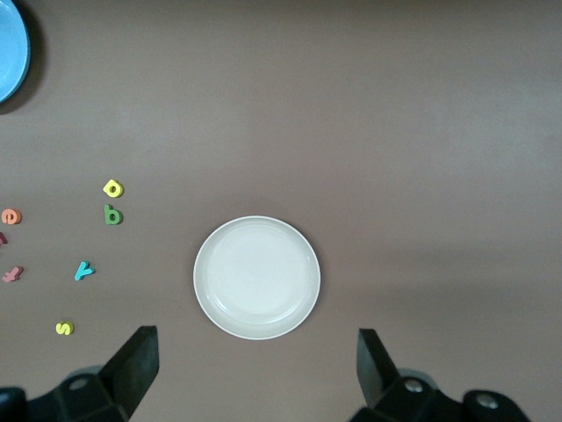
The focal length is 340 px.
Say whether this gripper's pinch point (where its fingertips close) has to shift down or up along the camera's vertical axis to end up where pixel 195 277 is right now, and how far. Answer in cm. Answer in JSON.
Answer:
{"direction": "down", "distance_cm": 4.1}

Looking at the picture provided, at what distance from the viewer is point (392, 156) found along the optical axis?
52.5cm

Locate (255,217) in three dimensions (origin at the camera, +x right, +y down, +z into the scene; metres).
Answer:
(-0.041, 0.008, 0.519)

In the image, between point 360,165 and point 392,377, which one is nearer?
point 392,377

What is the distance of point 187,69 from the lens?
524mm

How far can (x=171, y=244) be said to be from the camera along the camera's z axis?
1.817 feet

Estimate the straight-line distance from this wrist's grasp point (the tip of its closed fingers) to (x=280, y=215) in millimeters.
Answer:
381

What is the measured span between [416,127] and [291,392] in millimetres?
477

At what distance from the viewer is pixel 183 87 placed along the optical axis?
0.527 m

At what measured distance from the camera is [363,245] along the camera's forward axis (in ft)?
1.774

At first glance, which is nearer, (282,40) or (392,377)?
(392,377)

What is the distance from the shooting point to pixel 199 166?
0.539 m

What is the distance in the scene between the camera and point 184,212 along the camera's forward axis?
54.7 centimetres

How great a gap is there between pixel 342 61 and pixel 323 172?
169 mm

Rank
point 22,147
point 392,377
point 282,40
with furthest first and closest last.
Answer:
1. point 22,147
2. point 282,40
3. point 392,377

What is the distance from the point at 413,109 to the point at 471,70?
102 mm

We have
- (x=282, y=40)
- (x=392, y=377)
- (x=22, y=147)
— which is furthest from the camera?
(x=22, y=147)

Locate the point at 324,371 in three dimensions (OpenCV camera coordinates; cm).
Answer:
(6.9, 26.6, 56.5)

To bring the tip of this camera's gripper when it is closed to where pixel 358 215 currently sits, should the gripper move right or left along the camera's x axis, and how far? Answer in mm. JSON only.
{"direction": "right", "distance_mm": 130}

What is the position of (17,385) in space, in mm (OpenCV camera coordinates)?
(-467, 303, 592)

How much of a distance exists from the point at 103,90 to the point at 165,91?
0.101 metres

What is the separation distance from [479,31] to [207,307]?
1.938 feet

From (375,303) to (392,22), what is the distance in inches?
17.12

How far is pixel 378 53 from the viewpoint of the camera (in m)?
0.510

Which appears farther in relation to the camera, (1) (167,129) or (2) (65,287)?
(2) (65,287)

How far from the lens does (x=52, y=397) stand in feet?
0.329

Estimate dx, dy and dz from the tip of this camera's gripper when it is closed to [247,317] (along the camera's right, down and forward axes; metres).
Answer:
(-0.048, 0.112, 0.389)
